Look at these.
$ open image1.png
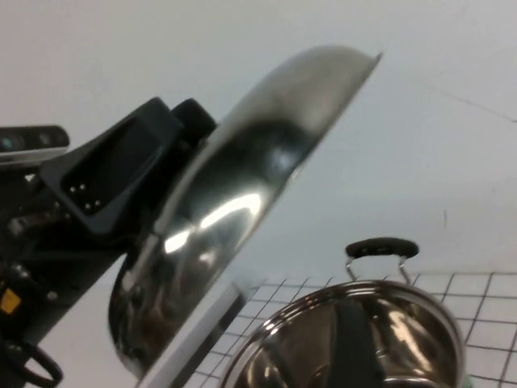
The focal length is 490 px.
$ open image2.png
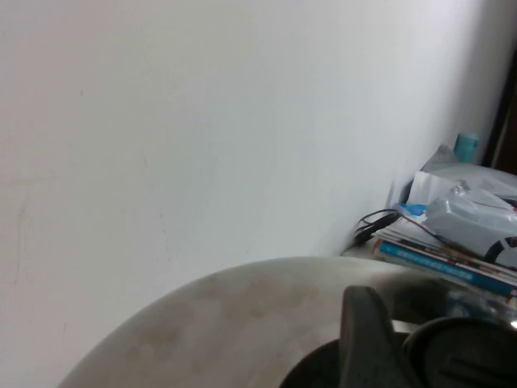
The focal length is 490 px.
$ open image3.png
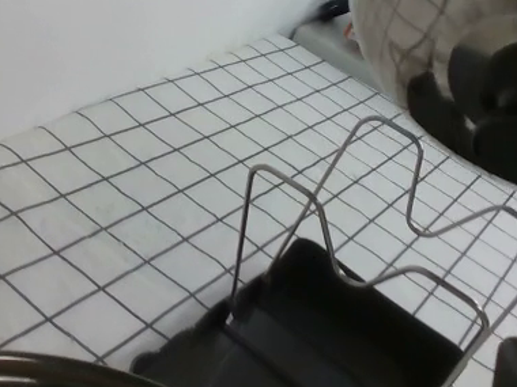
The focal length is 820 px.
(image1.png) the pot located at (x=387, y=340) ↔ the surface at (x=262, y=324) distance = 12.3 cm
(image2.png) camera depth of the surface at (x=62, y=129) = 36.9 cm
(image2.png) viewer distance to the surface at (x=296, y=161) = 66.8 cm
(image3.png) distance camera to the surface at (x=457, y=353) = 52.5 cm
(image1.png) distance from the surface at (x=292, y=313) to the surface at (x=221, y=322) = 38.8 cm
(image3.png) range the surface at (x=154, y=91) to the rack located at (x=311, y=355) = 29.8 cm
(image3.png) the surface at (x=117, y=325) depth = 46.6 cm
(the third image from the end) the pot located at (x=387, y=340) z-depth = 48.0 cm
